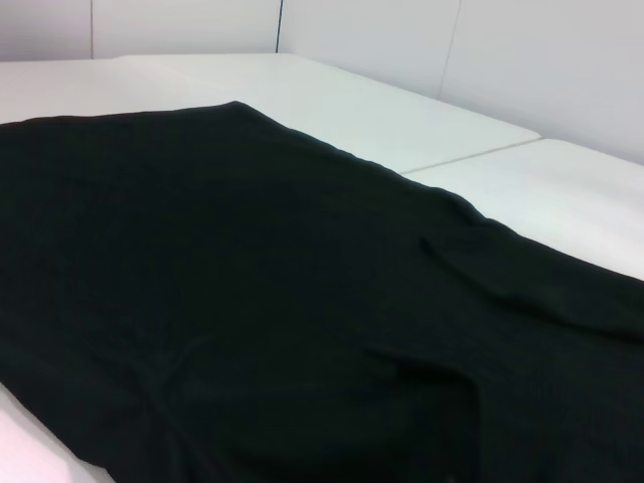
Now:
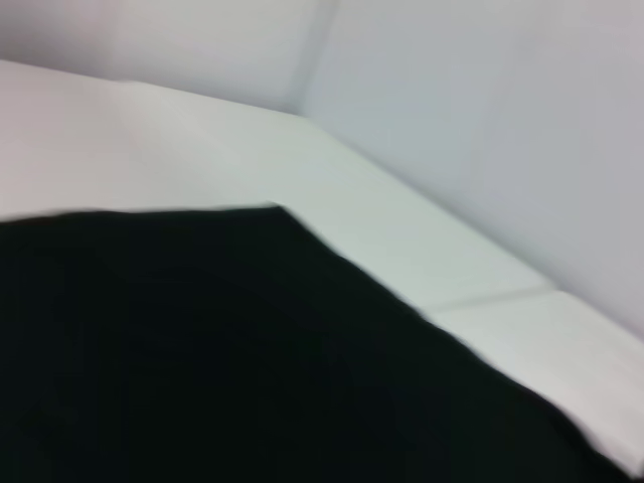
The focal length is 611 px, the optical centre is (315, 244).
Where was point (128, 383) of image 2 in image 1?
[163, 246]
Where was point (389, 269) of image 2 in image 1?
[390, 149]
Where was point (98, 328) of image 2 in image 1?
[133, 218]
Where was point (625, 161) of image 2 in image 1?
out of view
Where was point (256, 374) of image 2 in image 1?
[270, 229]
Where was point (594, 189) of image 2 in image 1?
[577, 34]
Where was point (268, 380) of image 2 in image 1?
[281, 231]
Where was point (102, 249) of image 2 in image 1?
[126, 170]
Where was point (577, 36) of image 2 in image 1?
out of view
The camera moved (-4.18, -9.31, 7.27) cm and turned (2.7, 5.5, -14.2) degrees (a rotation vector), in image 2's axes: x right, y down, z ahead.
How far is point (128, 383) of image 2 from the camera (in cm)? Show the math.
In image 1: (163, 246)
Lens distortion: small
Corrected for the turn = (163, 246) rotated by (-2.7, -5.5, 14.2) degrees = (100, 229)
Shift in y = 229 - 383 = -154 px
Pixels from centre = 229 - 244 = -15 px
Depth = (focal length * move down - pixels from centre * move ahead) / shift = (611 * (-9.31) - (-15) * 7.27) / (-154) = (-5688.41 - (-109.05)) / (-154) = -5579.36 / (-154) = 36.2 cm
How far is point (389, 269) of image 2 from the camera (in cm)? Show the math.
In image 1: (390, 149)
Lens distortion: small
Corrected for the turn = (390, 149) rotated by (-2.7, -5.5, 14.2) degrees = (348, 192)
Shift in y = 192 - 269 = -77 px
Pixels from centre = 192 - 244 = -52 px
Depth = (focal length * move down - pixels from centre * move ahead) / shift = (611 * (-9.31) - (-52) * 7.27) / (-77) = (-5688.41 - (-378.04)) / (-77) = -5310.37 / (-77) = 69.0 cm
